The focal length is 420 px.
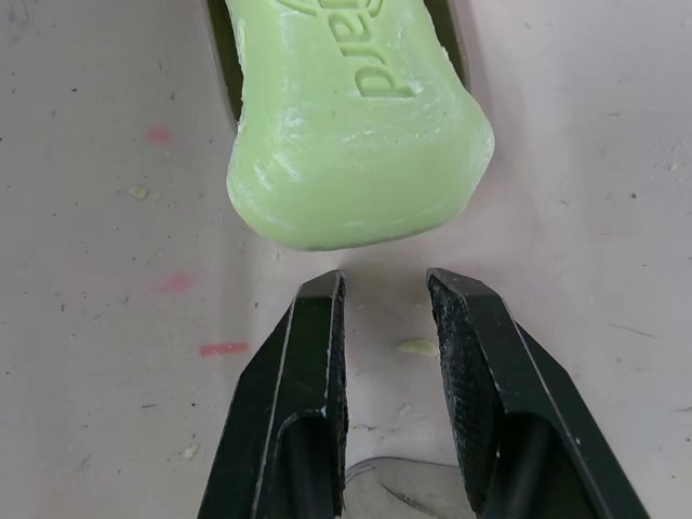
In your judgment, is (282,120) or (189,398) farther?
(189,398)

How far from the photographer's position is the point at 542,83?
0.11 meters

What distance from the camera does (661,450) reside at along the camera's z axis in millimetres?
110

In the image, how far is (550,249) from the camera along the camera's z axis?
0.355 ft

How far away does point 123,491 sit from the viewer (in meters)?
0.10

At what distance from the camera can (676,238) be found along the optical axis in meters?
0.11

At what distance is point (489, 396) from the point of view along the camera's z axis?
0.208 ft

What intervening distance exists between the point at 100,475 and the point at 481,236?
110mm

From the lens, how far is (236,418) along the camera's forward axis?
0.06m

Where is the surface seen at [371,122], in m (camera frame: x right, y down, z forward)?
(0.004, -0.022, 0.068)

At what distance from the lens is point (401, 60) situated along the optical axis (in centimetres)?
7.2

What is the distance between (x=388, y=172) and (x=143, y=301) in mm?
70

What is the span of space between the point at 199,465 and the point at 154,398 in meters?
0.02

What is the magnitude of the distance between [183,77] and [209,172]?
0.02 metres

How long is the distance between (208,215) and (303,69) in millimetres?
48

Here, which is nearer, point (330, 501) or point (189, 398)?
point (330, 501)

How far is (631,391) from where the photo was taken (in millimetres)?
109

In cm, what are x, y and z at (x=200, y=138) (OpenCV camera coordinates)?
(-3.5, -2.9, 10.2)

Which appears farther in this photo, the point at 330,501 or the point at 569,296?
the point at 569,296

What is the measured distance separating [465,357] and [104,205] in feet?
0.29

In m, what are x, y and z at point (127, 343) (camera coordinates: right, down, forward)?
(-0.053, 0.020, 0.101)
